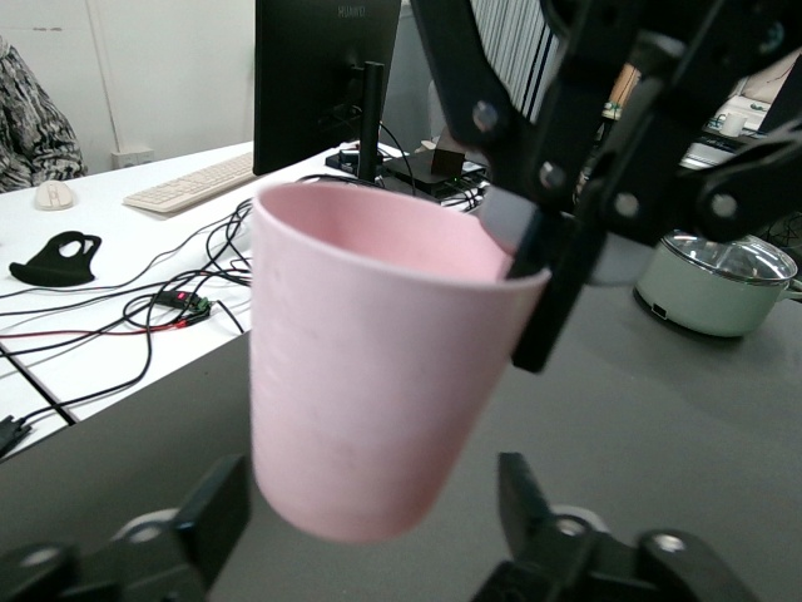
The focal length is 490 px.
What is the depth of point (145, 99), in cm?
213.0
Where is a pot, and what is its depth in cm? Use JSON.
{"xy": [719, 289], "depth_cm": 84.3}
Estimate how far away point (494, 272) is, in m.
0.149
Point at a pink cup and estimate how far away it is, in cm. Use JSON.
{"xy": [391, 319], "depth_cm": 10.3}
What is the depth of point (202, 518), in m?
0.118
